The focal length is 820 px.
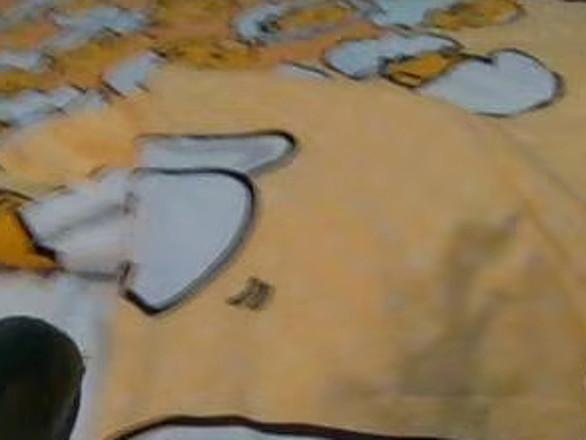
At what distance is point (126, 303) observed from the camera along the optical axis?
1.509ft

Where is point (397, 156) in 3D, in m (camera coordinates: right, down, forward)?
(0.064, -0.038, 0.507)

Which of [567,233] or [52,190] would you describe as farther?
[52,190]

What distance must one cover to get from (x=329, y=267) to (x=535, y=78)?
1.216 ft

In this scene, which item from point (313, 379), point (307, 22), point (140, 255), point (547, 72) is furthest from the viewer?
point (307, 22)

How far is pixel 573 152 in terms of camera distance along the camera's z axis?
599 millimetres

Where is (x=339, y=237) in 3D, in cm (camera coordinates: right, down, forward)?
(2.7, 1.1, 46.2)

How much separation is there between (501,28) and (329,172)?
0.45 metres

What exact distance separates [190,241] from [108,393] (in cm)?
11.1

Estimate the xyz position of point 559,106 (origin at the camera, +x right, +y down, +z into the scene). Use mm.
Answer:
(212, -89, 668)

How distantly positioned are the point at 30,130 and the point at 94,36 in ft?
1.33

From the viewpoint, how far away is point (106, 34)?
1096 mm

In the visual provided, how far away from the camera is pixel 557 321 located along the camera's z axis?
1.429ft

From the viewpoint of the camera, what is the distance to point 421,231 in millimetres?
456

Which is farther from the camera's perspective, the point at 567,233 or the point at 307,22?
the point at 307,22

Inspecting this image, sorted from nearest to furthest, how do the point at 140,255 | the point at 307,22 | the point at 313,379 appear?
the point at 313,379 < the point at 140,255 < the point at 307,22

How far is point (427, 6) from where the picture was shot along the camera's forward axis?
0.99 m

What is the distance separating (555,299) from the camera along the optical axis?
0.44 m

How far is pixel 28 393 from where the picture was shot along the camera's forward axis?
0.284 ft

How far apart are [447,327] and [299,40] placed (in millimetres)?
593

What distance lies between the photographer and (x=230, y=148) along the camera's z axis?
0.55 meters

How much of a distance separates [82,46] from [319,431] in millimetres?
792
